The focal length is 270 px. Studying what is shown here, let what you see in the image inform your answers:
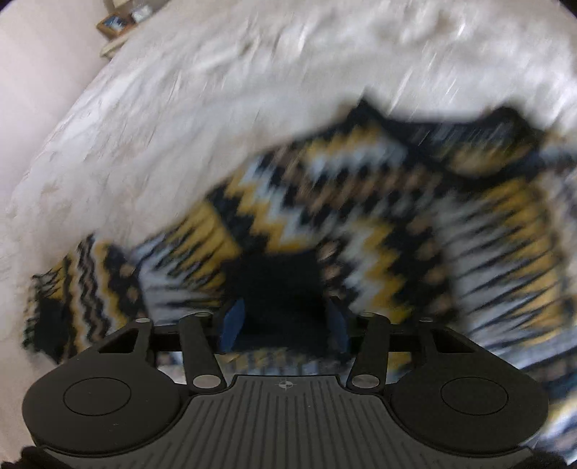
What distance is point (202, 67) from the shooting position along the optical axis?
274 millimetres

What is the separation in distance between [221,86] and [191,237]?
0.17 metres

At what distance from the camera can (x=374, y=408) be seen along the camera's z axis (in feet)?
0.17

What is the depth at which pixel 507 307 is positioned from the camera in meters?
0.11

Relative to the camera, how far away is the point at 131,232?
19.1 centimetres

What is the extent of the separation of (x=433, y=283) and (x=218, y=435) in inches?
5.09

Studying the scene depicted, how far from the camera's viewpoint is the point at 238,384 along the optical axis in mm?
60

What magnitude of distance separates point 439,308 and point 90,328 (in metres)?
0.25

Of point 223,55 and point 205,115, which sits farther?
point 223,55

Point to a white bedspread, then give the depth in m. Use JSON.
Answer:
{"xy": [180, 108], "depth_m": 0.242}

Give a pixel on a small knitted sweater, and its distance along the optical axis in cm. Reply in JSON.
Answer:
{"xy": [360, 201], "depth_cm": 15.9}

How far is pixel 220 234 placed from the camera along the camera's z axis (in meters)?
0.17

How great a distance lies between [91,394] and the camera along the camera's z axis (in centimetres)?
4.5

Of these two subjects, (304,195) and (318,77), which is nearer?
(304,195)

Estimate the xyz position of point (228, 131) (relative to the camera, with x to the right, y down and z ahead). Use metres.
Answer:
(-0.049, -0.089, 0.207)

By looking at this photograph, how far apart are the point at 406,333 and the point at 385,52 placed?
0.27 meters

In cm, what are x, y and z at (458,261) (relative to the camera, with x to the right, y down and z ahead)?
(9.7, 1.2, 13.0)

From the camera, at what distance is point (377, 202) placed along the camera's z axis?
0.512ft

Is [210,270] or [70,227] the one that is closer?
[210,270]
